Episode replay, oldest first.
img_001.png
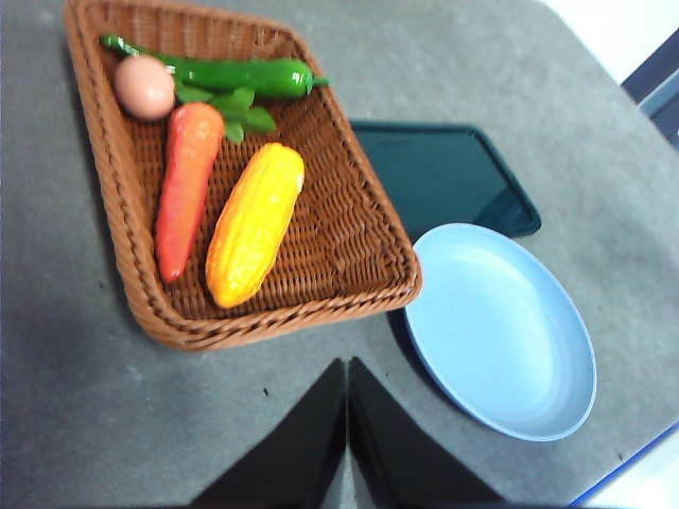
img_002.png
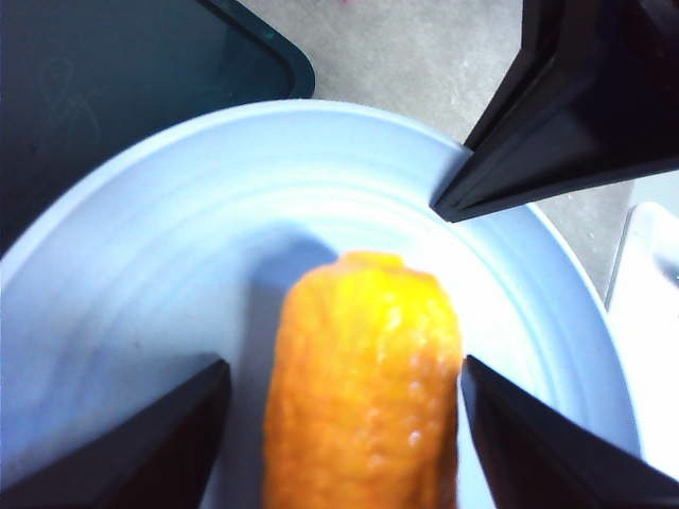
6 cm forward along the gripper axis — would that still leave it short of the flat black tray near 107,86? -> Yep.
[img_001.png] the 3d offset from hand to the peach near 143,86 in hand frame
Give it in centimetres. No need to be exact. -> Left 15 cm, up 6 cm and forward 27 cm.
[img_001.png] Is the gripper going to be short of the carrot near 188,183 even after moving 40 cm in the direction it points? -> Nope.
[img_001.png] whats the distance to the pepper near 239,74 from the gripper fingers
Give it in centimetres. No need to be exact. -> 34 cm.
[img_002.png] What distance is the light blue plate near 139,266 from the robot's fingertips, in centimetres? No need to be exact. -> 6 cm.
